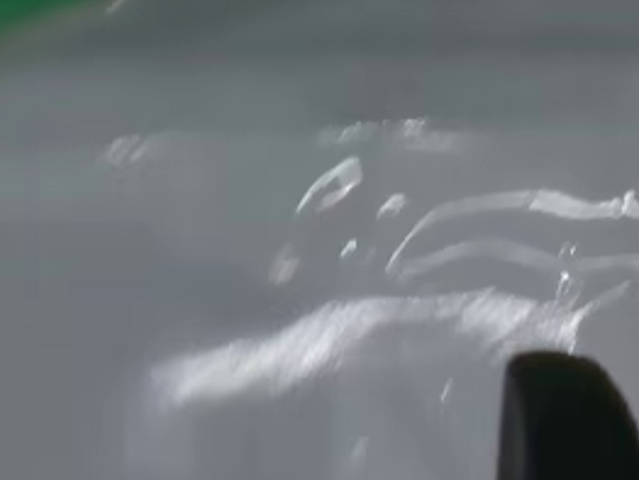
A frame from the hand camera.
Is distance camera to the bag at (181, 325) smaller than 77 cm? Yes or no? yes
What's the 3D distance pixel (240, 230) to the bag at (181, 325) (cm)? around 2.3 cm
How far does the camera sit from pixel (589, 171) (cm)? around 33.5 cm
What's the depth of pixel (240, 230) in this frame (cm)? around 31.3 cm
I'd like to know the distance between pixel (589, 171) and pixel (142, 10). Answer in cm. around 10.5 cm
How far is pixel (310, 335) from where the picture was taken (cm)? around 31.5 cm
